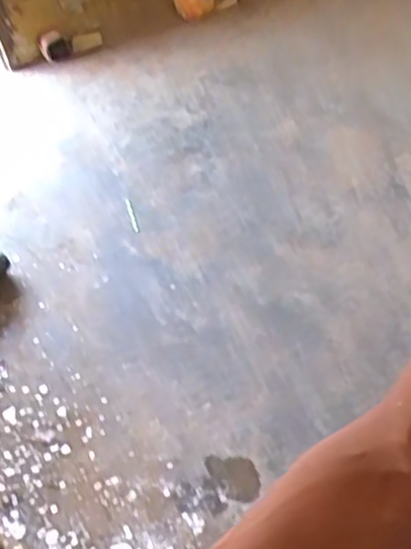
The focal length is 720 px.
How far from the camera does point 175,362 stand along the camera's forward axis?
1.630 m

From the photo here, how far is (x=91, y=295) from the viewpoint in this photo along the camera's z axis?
1768mm

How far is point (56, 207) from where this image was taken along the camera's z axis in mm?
1970

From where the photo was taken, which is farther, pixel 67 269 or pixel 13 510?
pixel 67 269

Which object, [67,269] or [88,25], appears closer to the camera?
[67,269]

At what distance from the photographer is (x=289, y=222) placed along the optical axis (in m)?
1.864

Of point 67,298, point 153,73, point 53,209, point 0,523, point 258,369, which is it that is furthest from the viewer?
point 153,73

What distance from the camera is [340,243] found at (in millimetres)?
1800

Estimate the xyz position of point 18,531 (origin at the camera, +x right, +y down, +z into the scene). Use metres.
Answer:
(-0.362, 0.498, 1.405)

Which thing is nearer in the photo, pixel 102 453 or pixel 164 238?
pixel 102 453

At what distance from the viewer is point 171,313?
172.4 centimetres

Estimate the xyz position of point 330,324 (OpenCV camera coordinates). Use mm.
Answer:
(285, 114, 1633)

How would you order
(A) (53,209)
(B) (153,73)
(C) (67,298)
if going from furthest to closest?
(B) (153,73) → (A) (53,209) → (C) (67,298)

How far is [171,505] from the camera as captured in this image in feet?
4.600

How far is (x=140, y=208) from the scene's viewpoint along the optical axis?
6.297ft

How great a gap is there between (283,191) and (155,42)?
0.940 meters

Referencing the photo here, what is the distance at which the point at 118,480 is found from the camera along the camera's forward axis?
145.5 centimetres

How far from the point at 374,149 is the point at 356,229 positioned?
0.312m

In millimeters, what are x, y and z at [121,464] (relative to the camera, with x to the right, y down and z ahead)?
(-171, 388, 1477)

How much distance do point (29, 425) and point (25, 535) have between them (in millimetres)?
240

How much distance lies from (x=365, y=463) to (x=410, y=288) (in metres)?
1.237

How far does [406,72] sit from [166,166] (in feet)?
2.818

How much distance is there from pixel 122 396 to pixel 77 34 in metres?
1.409
